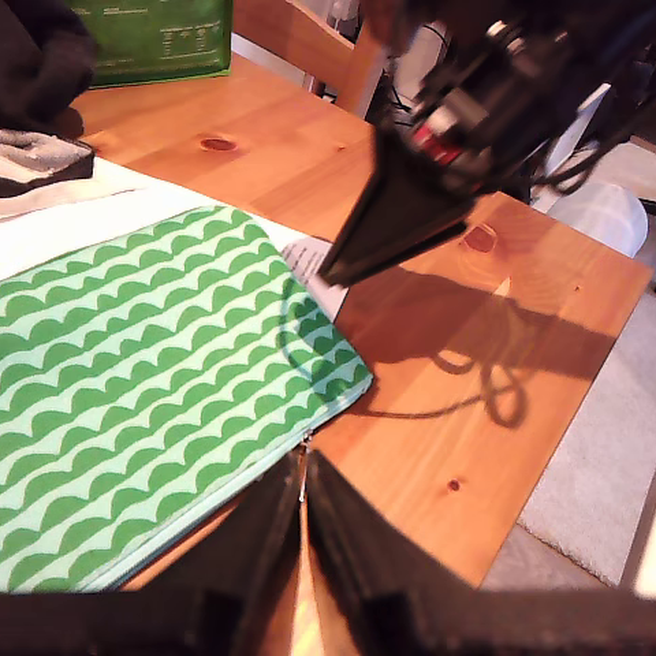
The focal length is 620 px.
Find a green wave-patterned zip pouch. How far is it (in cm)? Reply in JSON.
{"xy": [96, 371], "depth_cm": 29.5}
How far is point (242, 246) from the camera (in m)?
0.36
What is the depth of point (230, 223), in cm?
36.0
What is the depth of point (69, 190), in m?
0.43
